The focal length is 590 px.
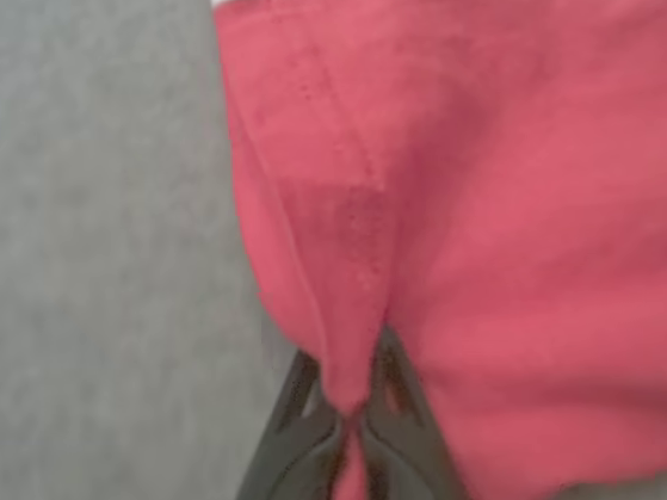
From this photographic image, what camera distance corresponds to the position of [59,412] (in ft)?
0.32

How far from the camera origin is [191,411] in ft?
0.32

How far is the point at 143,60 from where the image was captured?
14.2 centimetres

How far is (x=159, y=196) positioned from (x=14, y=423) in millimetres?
50

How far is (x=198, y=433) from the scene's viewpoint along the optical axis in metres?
0.10

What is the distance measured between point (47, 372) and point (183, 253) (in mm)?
32

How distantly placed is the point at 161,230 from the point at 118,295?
0.02 metres

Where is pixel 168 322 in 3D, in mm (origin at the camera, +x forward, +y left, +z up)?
(107, 30, -13)

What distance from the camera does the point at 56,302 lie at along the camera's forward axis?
0.353 ft

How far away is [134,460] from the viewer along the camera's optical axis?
9.4 centimetres

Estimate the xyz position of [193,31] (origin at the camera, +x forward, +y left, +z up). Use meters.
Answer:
(0.149, 0.034, 0.054)

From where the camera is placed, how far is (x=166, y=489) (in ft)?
0.30

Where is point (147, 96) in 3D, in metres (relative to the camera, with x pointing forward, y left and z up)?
(0.136, 0.042, 0.035)

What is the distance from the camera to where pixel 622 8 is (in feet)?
0.46

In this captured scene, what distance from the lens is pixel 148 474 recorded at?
0.09 metres
